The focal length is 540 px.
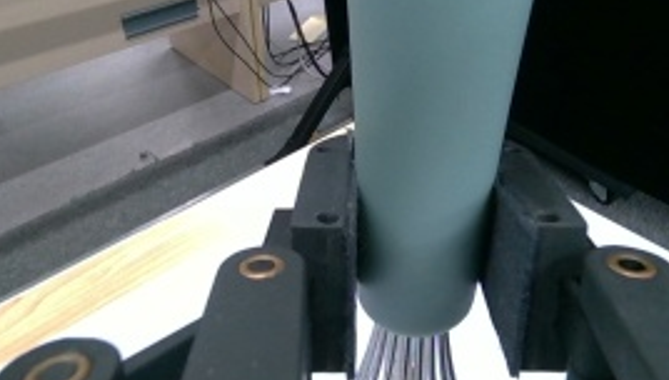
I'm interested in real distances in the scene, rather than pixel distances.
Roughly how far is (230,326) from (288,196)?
49.1cm

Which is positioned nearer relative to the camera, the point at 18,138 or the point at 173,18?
the point at 173,18

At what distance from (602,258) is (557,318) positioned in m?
0.013

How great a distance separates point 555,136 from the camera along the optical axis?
943mm

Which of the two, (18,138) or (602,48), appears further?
(18,138)

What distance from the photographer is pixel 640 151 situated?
0.838 m

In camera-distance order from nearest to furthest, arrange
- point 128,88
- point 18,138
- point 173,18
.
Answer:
point 173,18 → point 18,138 → point 128,88

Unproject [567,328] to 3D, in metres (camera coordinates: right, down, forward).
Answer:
(0.033, 0.019, 0.075)

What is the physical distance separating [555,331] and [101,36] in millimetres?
1492

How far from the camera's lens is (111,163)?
5.221 feet

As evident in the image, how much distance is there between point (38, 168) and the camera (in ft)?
5.181

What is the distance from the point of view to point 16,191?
150.7cm

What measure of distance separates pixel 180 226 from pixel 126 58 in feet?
5.788

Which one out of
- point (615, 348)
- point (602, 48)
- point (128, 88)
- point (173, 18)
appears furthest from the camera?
point (128, 88)

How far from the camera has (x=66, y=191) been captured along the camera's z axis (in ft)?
4.928

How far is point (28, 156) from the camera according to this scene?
1628 millimetres

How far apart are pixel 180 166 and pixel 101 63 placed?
763 mm

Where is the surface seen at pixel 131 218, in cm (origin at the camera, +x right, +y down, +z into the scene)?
(-52.1, 7.1, 142.4)

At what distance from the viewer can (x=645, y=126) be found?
2.665 feet

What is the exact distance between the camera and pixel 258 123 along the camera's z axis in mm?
1731

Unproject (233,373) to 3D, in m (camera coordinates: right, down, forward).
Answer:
(-0.010, 0.018, 0.054)

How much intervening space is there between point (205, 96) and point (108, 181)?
18.88 inches

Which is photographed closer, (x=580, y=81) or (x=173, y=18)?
(x=580, y=81)
